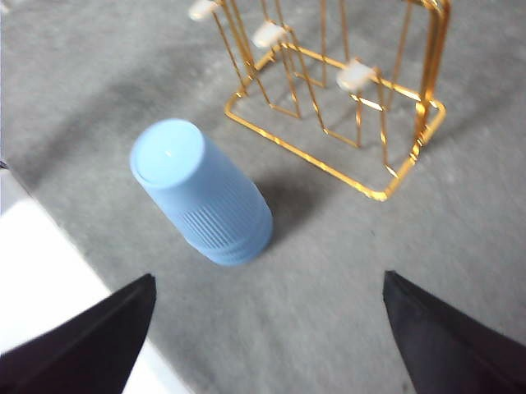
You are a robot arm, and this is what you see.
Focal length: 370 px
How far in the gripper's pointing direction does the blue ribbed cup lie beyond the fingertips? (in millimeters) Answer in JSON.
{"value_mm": 165}
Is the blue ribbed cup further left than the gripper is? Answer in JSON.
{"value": true}
